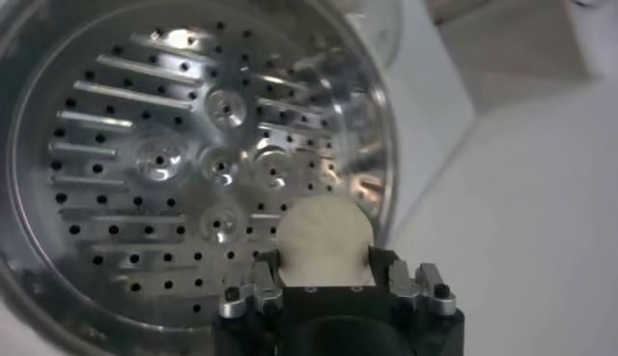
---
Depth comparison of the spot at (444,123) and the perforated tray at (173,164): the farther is the spot at (444,123).
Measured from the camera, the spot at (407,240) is 22.6 in away.
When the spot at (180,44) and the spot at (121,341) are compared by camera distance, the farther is the spot at (180,44).
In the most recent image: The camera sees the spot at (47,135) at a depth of 8.7 in.
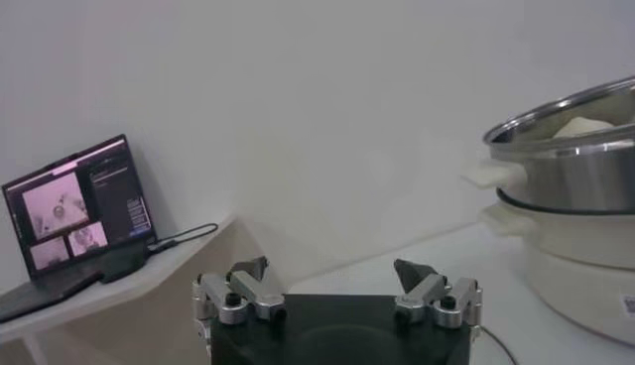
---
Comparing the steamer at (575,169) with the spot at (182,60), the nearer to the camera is the steamer at (575,169).
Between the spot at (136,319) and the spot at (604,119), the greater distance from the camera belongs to the spot at (136,319).
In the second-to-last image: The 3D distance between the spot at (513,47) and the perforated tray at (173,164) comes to 39.0 in.
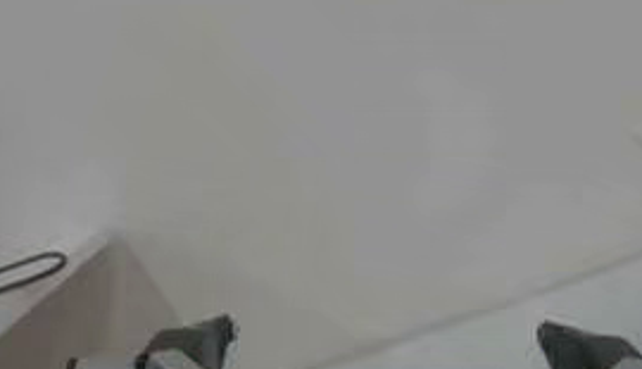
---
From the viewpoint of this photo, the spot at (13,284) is 24.2 in away.
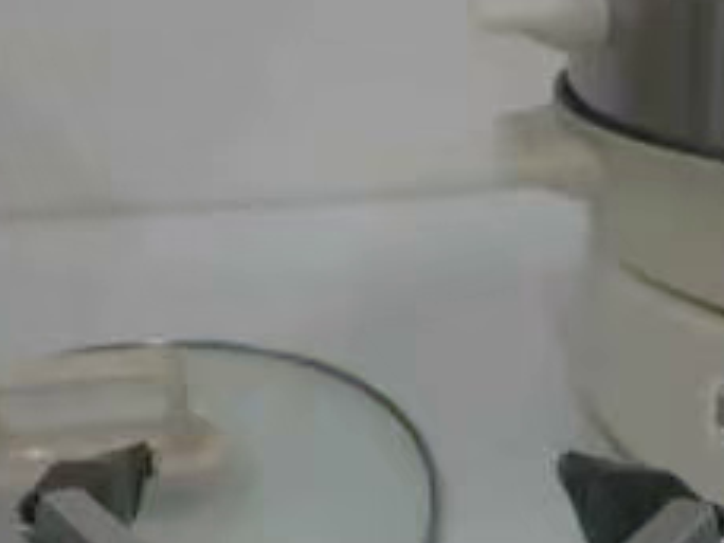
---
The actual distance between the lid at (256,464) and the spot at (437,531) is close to 3.7 in.
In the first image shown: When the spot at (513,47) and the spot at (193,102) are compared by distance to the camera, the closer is the spot at (193,102).
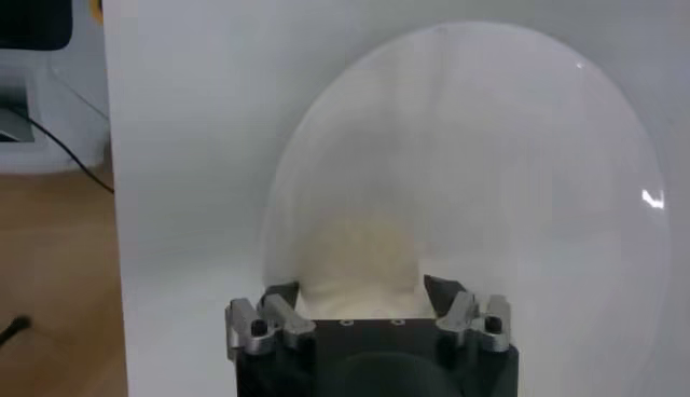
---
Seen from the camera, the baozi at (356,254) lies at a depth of 9.7 in.
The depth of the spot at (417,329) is 6.2 in.
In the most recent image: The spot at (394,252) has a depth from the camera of 10.0 in.
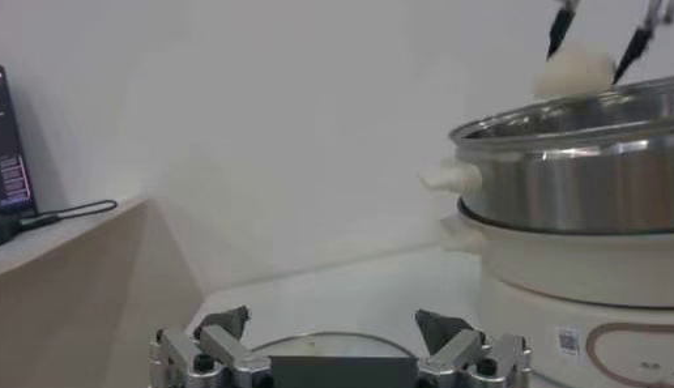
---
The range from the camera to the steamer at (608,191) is 11.7 in.
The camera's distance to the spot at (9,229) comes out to 21.0 in.
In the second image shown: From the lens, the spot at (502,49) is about 25.1 in away.
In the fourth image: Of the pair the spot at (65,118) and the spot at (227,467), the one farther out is the spot at (65,118).
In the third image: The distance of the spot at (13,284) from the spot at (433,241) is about 14.3 in.
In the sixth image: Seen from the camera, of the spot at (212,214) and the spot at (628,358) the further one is the spot at (212,214).
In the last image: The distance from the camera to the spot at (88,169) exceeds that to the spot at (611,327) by 16.9 in.
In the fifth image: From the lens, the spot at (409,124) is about 9.6 in away.
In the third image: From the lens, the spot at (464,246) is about 28.8 in away.
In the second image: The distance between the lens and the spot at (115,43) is 28.9 in.
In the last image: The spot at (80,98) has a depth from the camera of 28.5 in.
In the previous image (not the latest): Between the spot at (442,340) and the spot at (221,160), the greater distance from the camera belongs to the spot at (221,160).
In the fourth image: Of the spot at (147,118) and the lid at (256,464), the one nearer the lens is the lid at (256,464).
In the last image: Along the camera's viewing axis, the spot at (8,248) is 19.0 in out.
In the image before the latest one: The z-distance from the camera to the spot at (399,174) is 9.8 in.
